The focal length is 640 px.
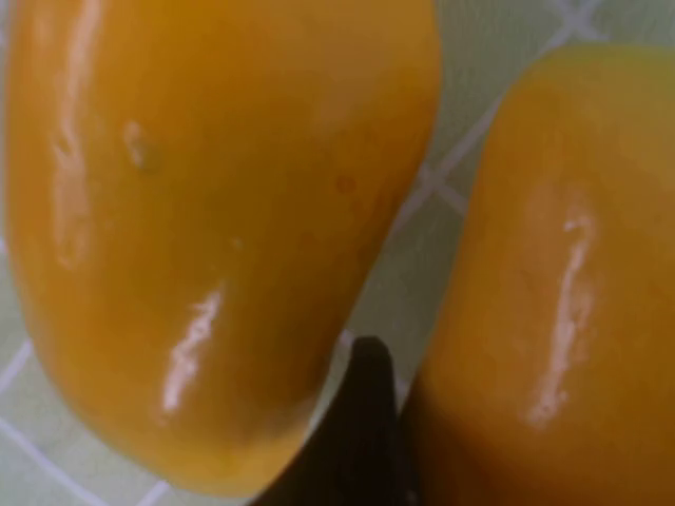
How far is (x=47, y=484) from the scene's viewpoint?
0.173m

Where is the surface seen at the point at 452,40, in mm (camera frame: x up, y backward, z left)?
(50, -142, -26)

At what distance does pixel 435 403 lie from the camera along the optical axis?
3.96 inches

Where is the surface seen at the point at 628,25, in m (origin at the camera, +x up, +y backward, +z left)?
(0.051, -0.137, -0.062)

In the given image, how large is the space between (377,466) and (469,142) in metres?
0.092

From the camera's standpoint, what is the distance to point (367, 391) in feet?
0.301

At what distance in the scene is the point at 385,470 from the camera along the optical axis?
7.2cm

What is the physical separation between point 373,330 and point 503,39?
0.237ft

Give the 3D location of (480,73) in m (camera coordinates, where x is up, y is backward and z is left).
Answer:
(0.043, -0.142, -0.032)

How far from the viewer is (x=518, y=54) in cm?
14.1

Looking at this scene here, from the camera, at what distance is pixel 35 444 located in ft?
0.564

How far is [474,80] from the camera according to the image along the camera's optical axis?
0.468 ft

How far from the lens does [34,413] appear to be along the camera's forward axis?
0.170 meters

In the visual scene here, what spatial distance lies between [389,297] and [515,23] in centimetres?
6.7

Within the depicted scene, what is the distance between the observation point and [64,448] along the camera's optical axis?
17.1cm
